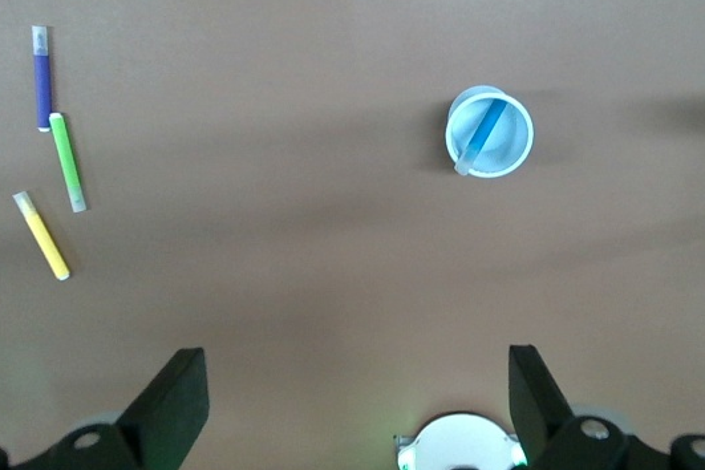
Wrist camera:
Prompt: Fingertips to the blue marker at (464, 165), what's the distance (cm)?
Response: 38.7 cm

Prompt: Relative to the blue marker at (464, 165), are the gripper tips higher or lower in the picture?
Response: lower

